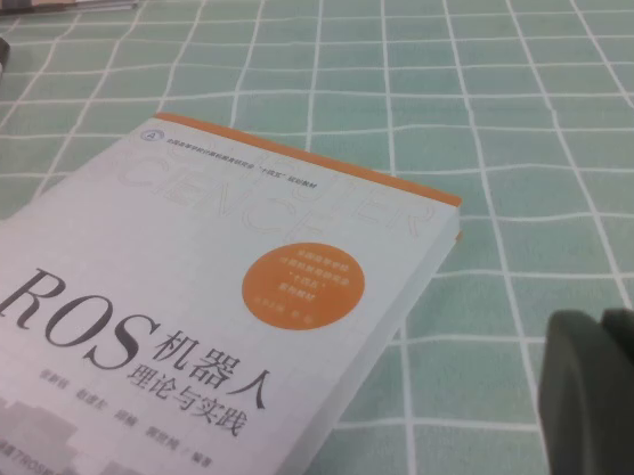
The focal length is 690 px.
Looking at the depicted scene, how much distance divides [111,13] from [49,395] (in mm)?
373

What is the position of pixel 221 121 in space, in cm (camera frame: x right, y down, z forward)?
(-5.6, -6.9, 40.9)

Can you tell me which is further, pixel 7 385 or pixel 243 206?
pixel 243 206

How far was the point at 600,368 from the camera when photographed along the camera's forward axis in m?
0.090

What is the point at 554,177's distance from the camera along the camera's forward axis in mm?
358

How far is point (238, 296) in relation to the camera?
10.98 inches

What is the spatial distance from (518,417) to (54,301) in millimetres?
187

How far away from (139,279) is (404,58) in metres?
0.256

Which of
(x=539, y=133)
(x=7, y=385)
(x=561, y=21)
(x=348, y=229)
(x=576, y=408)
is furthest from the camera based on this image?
(x=561, y=21)

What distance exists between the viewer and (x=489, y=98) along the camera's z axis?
41.8 centimetres

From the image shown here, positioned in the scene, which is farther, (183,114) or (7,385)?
(183,114)

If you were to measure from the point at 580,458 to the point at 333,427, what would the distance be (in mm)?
158

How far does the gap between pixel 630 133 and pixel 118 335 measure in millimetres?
293

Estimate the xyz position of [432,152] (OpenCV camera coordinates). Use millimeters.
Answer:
(63, -47, 377)

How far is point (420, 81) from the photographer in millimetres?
437

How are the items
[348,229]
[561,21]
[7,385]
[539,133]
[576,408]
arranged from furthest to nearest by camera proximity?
[561,21] > [539,133] > [348,229] > [7,385] > [576,408]

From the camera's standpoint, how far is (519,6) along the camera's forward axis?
0.517 metres

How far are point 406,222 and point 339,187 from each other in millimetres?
41

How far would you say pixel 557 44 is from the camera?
467mm

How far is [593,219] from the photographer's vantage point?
0.331 metres

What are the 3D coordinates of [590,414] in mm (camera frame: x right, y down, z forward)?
(38, 25, 96)

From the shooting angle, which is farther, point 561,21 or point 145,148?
point 561,21

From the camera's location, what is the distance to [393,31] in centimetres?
49.1
